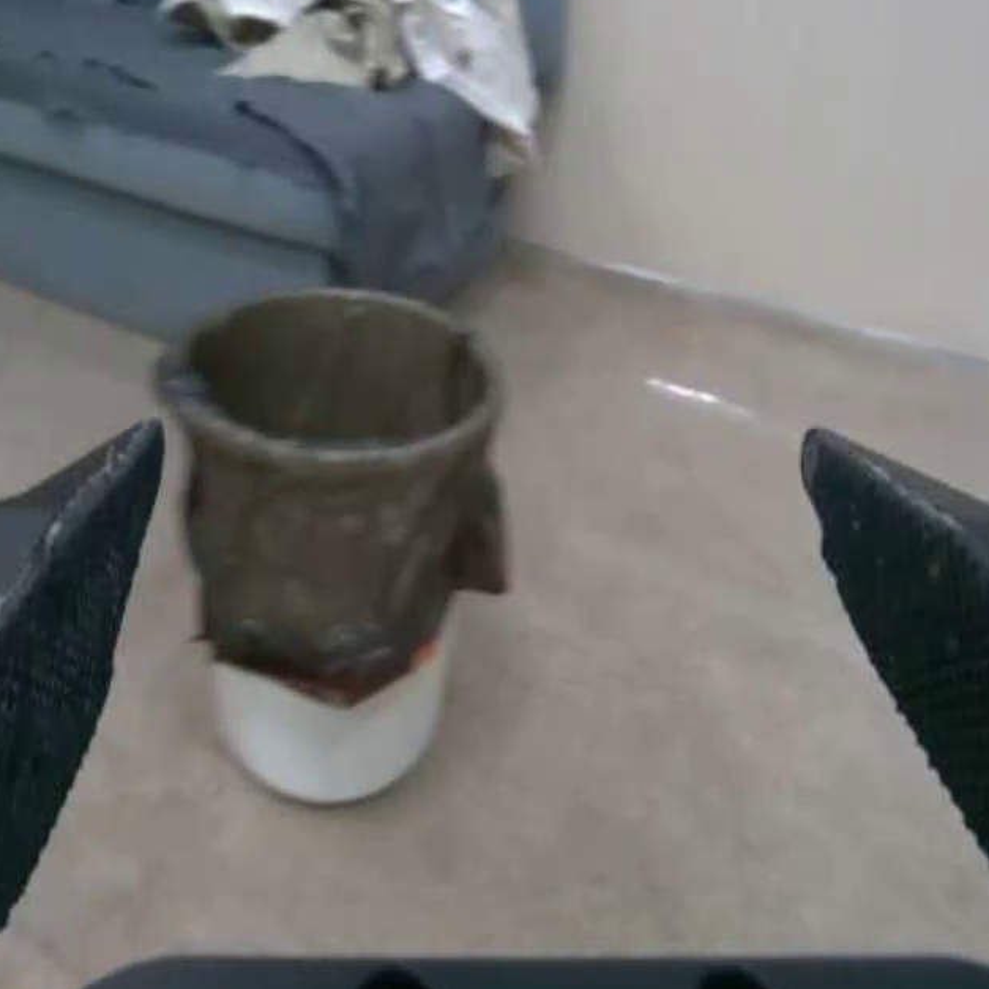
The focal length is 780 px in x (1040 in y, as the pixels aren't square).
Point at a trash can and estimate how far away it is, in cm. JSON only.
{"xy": [332, 537], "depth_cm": 48.1}
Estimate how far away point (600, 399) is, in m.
1.138
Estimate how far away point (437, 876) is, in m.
0.546
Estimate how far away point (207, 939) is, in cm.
50.1
